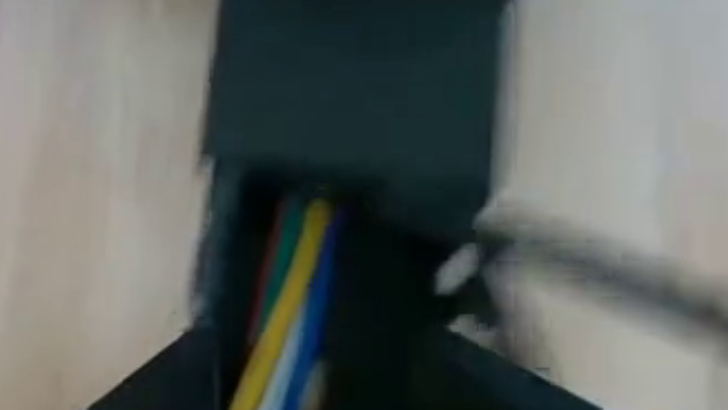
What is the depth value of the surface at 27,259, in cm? About 15 cm.
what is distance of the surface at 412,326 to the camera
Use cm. About 14 cm.
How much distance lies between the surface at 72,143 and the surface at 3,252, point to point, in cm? About 3 cm.
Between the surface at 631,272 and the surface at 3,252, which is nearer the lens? The surface at 3,252.
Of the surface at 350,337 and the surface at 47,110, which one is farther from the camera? The surface at 47,110.
